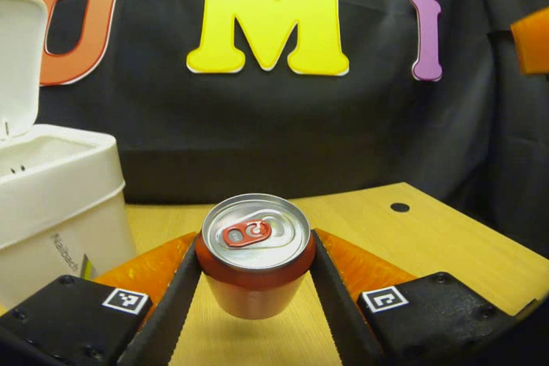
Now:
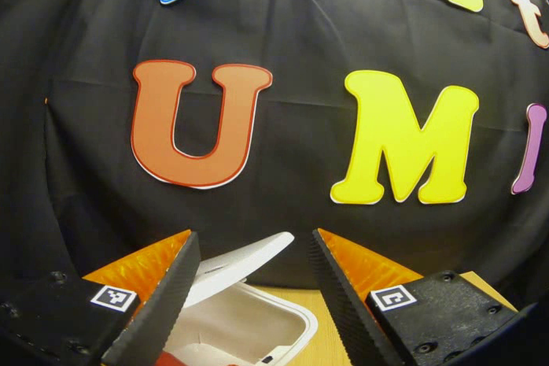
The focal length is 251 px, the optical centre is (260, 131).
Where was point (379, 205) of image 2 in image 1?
[244, 74]
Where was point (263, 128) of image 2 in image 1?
[121, 18]
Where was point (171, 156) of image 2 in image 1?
[45, 59]
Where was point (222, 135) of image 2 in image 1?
[85, 31]
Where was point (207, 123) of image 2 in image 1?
[74, 24]
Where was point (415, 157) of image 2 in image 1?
[275, 24]
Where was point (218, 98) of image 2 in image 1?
[84, 3]
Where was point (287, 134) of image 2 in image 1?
[141, 18]
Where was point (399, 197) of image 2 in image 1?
[265, 65]
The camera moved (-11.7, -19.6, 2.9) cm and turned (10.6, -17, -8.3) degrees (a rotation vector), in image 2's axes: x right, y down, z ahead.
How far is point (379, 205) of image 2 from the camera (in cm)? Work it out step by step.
Match in image 1: (244, 74)
Lens distortion: too large to triangulate
Depth by eye: about 44.8 cm
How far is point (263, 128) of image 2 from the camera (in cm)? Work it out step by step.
Match in image 1: (121, 18)
Lens distortion: too large to triangulate
Depth by eye: about 47.6 cm
